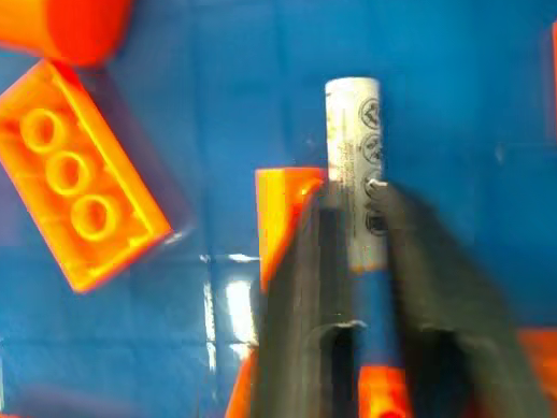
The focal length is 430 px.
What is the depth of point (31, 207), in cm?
13.1
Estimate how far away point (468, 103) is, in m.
0.113
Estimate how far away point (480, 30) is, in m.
0.112
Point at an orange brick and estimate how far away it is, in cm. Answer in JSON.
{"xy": [95, 213], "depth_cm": 13.2}
